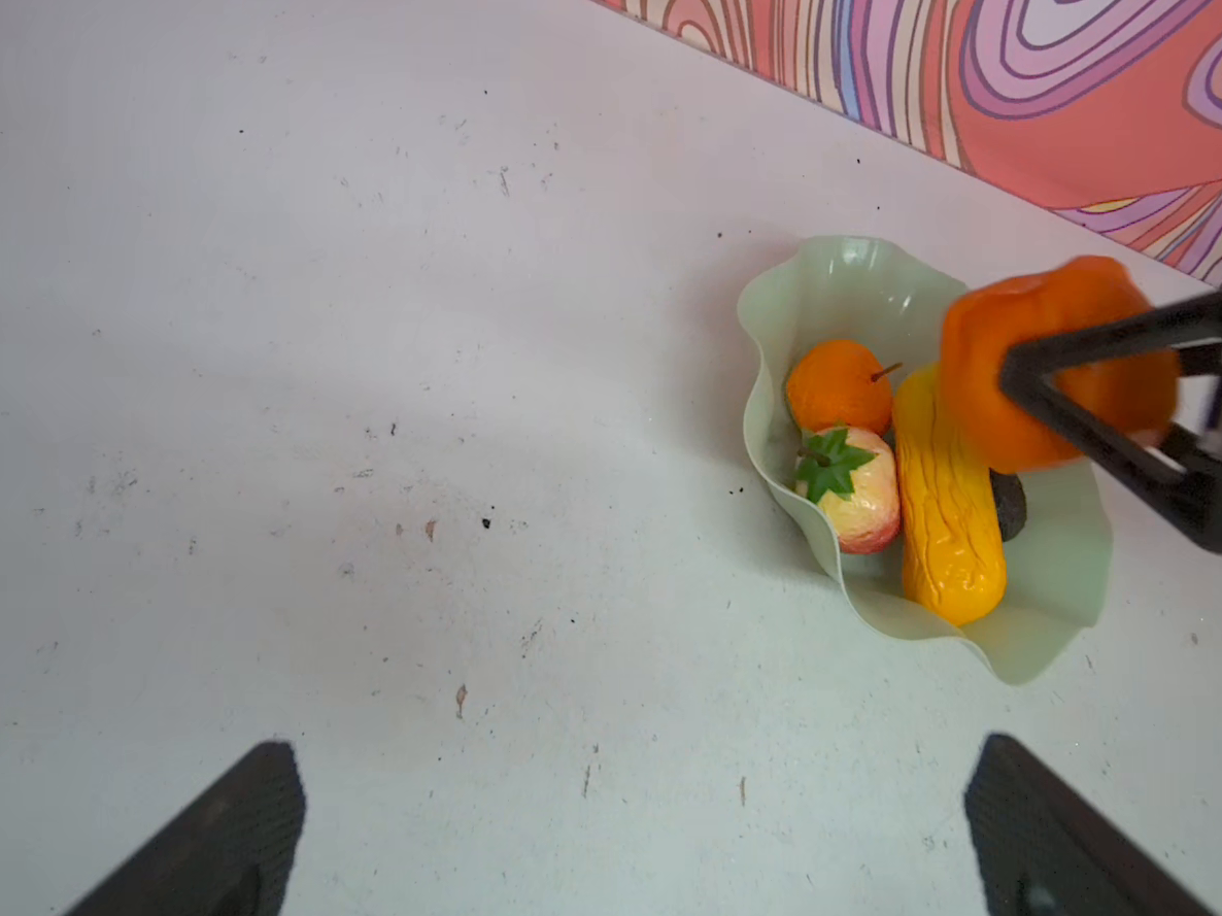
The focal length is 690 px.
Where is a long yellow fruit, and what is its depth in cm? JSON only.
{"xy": [952, 567], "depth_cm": 32.0}
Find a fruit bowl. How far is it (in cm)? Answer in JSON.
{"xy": [849, 287], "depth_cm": 39.8}
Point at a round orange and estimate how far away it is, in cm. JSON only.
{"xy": [836, 391], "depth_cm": 36.4}
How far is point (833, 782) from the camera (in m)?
0.305
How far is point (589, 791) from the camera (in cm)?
26.4
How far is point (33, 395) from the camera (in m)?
0.254
